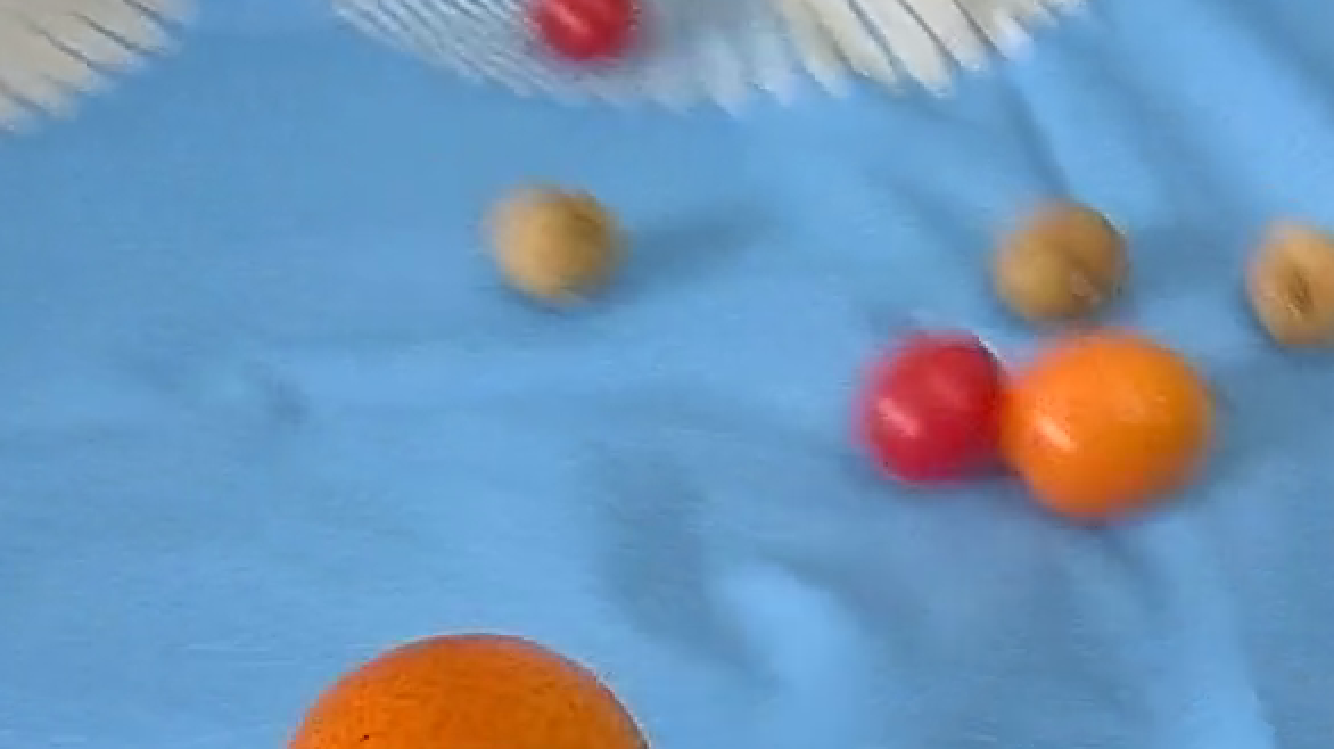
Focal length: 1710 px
From the camera's viewpoint, would 'go left of the red fruit at pixel (581, 3)' be a good hint for finding the small fruit at pixel (936, 404)?
No

If you swept your eyes down from the top edge of the picture, which of the red fruit at pixel (581, 3) or the small fruit at pixel (936, 404) would you come to first?
The red fruit

When a scanner sweeps this picture from top to bottom, does it reach the red fruit at pixel (581, 3) earlier than the small fruit at pixel (936, 404)?
Yes

Suppose the small fruit at pixel (936, 404) is dragged straight away from the red fruit at pixel (581, 3). Which way does it move in the camera's view, right or left?
Right

